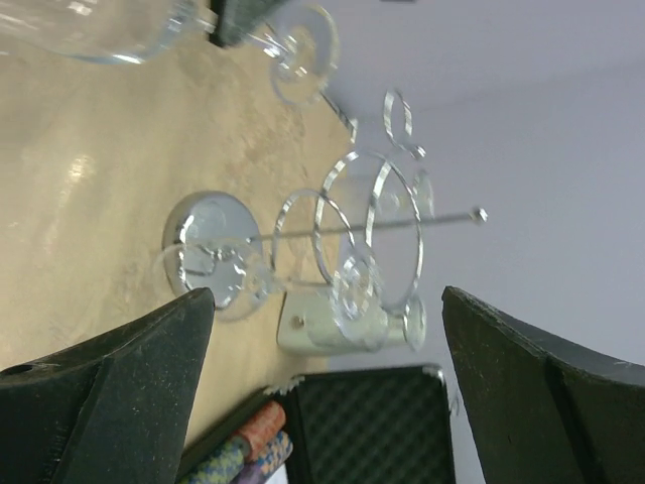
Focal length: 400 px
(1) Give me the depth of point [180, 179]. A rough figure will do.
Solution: I'd estimate 44 cm.
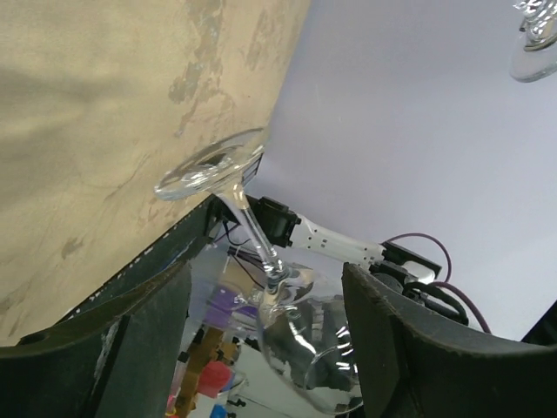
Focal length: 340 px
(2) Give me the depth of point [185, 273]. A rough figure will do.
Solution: I'd estimate 14 cm.
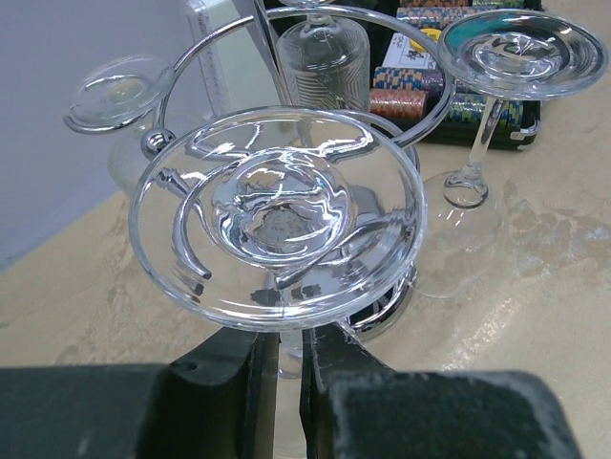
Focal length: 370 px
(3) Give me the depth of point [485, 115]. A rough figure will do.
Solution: I'd estimate 20 cm.
